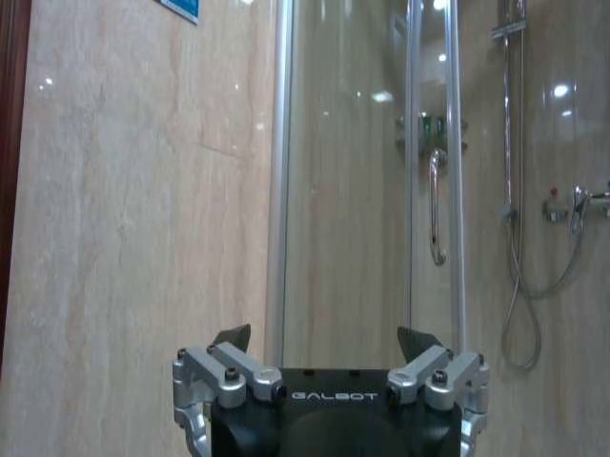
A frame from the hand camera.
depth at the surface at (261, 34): 0.842 m.
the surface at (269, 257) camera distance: 0.823 m.
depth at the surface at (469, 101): 1.252 m.
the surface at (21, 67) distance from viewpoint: 0.497 m.
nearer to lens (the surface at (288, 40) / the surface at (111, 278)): The surface at (111, 278).
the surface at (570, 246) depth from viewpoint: 1.045 m.
